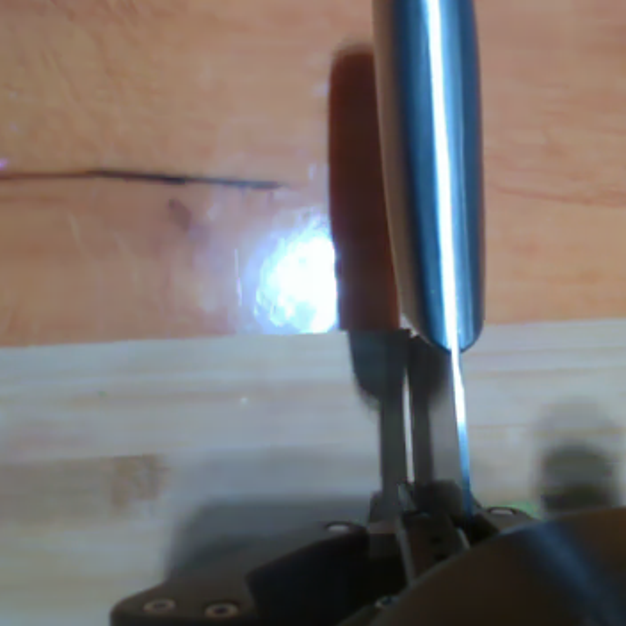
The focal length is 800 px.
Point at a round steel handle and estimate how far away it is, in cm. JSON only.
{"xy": [429, 171], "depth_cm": 16.7}
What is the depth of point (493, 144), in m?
0.284
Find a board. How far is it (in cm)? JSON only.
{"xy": [109, 420], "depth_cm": 25.5}
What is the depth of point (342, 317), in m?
0.277
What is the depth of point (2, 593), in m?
0.251
